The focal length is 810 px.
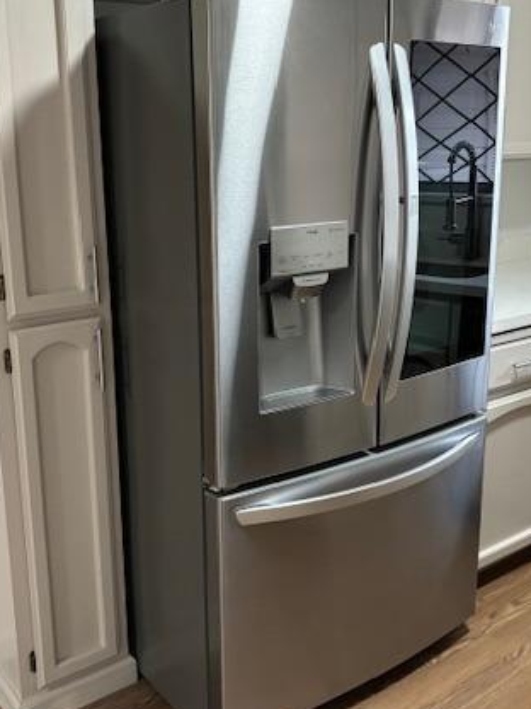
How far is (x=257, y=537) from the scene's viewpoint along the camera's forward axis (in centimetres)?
180

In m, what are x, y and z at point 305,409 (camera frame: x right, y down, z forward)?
(0.09, 0.12, 1.80)

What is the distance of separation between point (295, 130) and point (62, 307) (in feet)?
2.17

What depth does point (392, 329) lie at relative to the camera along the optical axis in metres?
1.85

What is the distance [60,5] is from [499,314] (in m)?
1.48

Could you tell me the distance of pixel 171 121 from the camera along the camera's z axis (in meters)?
1.63

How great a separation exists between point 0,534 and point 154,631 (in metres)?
0.47

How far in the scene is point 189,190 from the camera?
5.31ft

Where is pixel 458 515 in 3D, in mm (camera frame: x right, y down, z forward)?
(523, 435, 2219)

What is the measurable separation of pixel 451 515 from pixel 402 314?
65 cm

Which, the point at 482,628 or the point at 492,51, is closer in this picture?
the point at 492,51

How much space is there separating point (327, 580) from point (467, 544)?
0.53 metres

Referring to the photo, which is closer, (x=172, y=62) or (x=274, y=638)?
(x=172, y=62)

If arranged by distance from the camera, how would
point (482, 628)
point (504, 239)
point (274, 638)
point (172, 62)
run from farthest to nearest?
point (504, 239) → point (482, 628) → point (274, 638) → point (172, 62)

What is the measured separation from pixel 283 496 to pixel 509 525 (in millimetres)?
1144

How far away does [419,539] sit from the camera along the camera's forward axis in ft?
6.96

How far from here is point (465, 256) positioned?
204cm

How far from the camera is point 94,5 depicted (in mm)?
1832

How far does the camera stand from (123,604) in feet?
7.05

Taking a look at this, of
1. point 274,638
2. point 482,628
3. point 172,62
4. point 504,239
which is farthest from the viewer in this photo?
point 504,239

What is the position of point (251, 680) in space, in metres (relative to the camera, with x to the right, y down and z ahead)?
(-0.03, 0.75, 1.90)

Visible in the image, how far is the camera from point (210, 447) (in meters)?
1.73

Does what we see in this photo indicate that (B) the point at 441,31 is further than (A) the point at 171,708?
No
